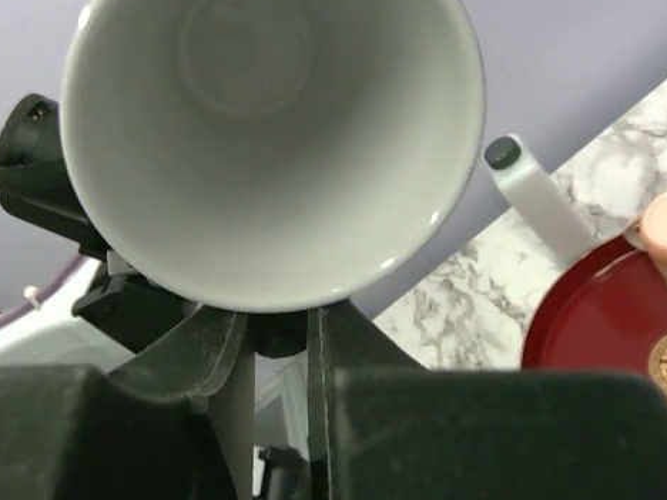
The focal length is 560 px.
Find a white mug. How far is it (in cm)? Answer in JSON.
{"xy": [272, 107], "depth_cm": 15.3}
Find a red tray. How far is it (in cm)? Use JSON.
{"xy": [609, 316], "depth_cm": 56.7}
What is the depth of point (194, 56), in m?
0.14
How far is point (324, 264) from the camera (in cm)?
10.7
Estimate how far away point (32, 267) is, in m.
0.73
